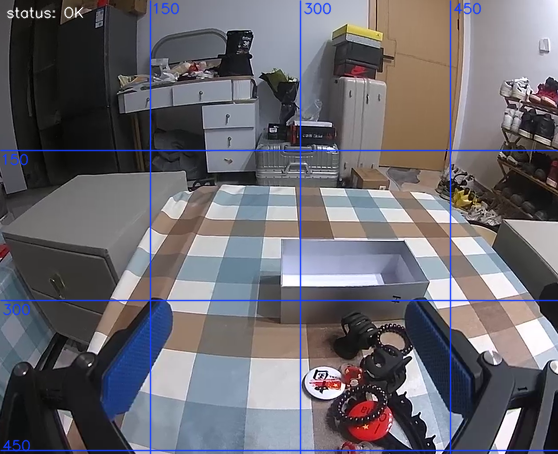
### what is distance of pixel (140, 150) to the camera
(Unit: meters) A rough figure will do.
1.9 m

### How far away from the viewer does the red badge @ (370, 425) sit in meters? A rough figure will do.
0.2 m

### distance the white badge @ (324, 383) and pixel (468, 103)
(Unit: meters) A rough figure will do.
2.6 m

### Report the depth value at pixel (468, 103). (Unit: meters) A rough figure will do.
1.8 m

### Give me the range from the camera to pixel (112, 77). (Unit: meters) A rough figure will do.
1.5 m

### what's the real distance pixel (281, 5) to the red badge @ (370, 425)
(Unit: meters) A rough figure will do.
2.3 m

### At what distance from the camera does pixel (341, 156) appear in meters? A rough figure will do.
1.7 m

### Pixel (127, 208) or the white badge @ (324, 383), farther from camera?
pixel (127, 208)

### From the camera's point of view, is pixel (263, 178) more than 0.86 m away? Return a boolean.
true

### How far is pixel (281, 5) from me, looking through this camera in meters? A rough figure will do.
1.6 m

